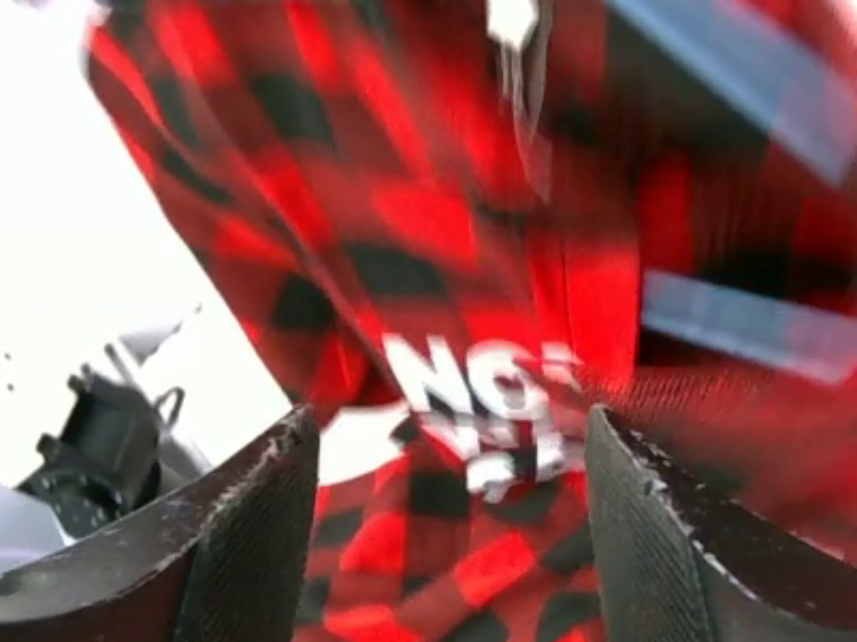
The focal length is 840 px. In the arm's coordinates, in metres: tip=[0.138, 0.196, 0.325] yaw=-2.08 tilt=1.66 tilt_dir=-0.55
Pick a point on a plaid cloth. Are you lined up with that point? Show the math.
Plaid cloth: pixel (320, 137)
Spot straight below the gripper: below the picture
Gap right in the picture ≈ -0.049 m
Gap up in the picture ≈ 0.132 m
Picture right, in the arm's axes = (cos(yaw), sin(yaw)) = (cos(-2.08), sin(-2.08)) = (-0.487, -0.873)
Picture up, in the arm's axes = (-sin(yaw), cos(yaw)) = (0.873, -0.487)
Move = gap right * picture right + gap up * picture up = -0.049 * (-0.487, -0.873) + 0.132 * (0.873, -0.487) = (0.139, -0.022) m
Target = tip + move = (0.138, 0.196) + (0.139, -0.022) = (0.277, 0.174) m
Distance to move = sqrt(0.139^2 + (-0.022)^2) = 0.141 m
Lined up (within 0.02 m)? 0.141 >= 0.02, so no
